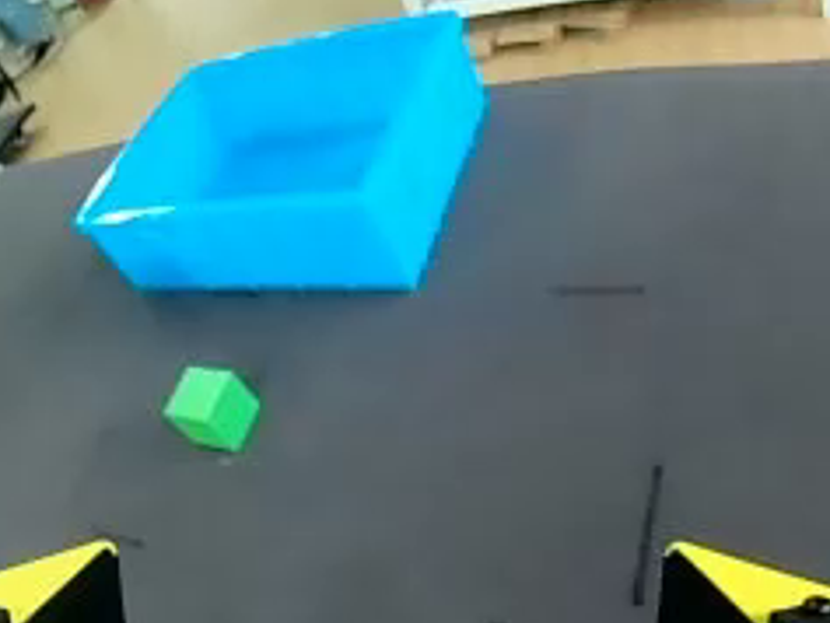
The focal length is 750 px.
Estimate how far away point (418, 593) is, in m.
0.279
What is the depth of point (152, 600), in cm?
32.1
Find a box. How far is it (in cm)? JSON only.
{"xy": [253, 236], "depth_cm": 38.9}
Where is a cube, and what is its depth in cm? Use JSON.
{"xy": [211, 407], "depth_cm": 35.1}
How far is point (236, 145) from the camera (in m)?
0.555
